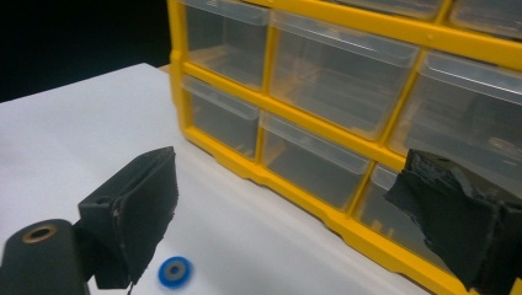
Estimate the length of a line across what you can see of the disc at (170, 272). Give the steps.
True size ≈ 3.0 cm
Edges: (158, 272), (191, 272)
Size in pixels = 191 - 158 = 33 px
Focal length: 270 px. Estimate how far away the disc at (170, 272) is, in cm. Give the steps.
Depth = focal length × true size / size in pixels = 270 × 3.0 / 33 = 24.5 cm
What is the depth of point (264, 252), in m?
0.268
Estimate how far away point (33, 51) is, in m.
0.485
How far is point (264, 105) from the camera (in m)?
0.275
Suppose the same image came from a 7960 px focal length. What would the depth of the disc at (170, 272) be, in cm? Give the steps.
Depth = focal length × true size / size in pixels = 7960 × 3.0 / 33 = 723.6 cm
